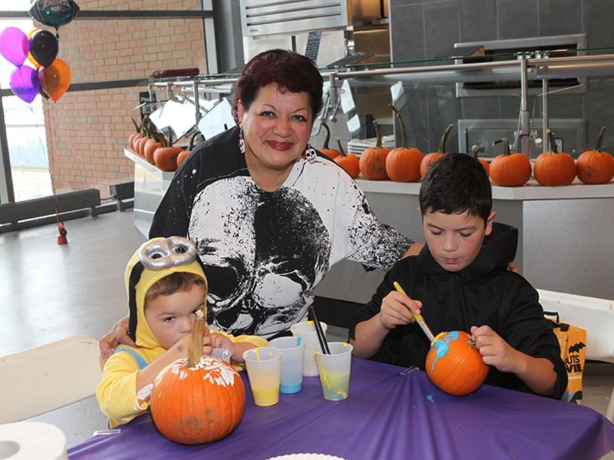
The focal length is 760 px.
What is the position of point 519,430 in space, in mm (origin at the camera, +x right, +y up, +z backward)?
(445, -422, -1599)

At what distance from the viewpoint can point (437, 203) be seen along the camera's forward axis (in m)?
2.11

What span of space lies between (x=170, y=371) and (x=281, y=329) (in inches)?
33.6

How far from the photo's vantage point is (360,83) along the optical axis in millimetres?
4462

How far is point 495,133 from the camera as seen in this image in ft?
15.4

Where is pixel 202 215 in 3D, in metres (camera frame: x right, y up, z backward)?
(-0.33, 0.05, -2.42)

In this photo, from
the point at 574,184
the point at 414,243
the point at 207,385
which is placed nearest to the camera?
the point at 207,385

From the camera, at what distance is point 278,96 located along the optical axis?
2355 millimetres

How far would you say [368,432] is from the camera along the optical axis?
162cm

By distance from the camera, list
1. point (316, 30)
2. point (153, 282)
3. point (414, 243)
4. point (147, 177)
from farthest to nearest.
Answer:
1. point (316, 30)
2. point (147, 177)
3. point (414, 243)
4. point (153, 282)

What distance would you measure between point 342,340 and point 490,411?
8.93 ft

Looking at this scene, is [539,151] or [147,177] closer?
[539,151]

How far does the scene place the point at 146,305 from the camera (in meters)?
1.89

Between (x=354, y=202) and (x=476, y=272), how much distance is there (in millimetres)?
531

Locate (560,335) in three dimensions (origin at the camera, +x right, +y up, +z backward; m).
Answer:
(0.71, -0.29, -2.13)

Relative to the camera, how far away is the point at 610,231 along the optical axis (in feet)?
12.5

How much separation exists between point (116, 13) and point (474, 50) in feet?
23.2

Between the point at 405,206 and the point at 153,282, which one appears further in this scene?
the point at 405,206

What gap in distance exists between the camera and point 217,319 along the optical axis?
95.6 inches

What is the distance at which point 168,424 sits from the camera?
5.18 ft

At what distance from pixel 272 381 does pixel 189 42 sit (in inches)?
388

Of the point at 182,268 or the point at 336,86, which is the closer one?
the point at 182,268

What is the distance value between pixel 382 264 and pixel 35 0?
6.52 metres
